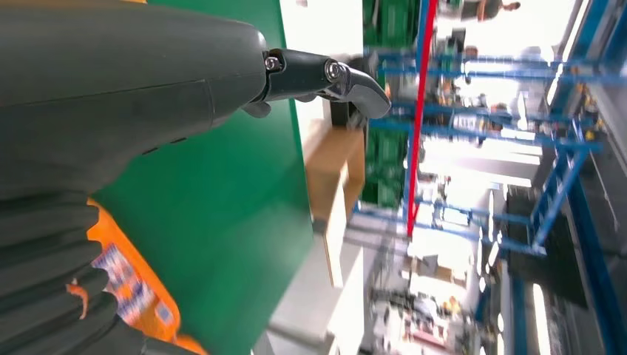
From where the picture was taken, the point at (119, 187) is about 395 millimeters away.
